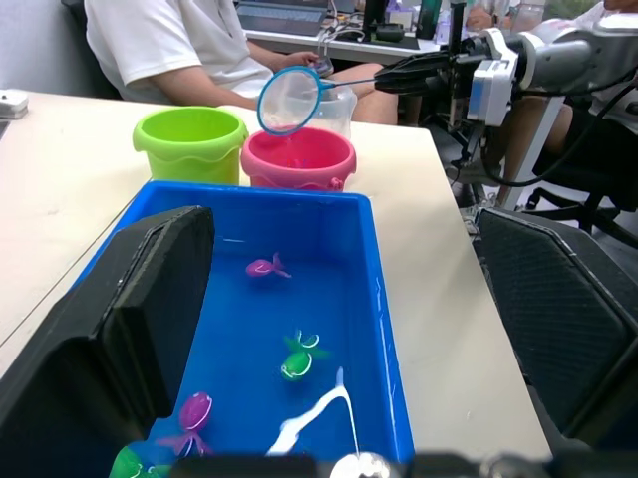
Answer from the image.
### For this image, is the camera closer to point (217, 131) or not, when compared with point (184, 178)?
no

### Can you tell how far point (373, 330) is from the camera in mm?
220

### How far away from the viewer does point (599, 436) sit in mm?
63

